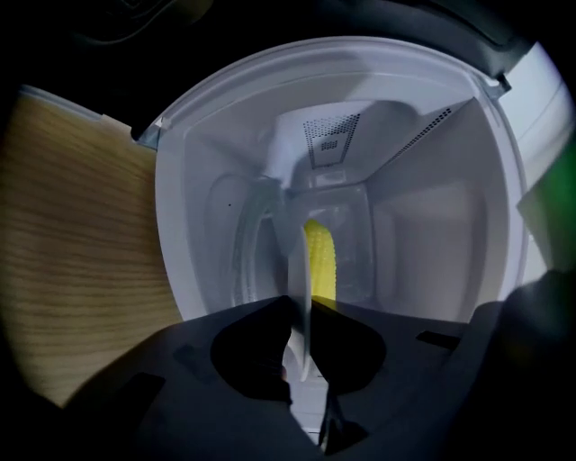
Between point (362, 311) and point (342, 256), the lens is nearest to point (362, 311).
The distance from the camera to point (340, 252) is 29.4 cm.
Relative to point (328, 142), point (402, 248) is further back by 3.4 cm.
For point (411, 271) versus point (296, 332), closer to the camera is point (296, 332).
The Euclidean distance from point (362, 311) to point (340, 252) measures 24.1 cm.
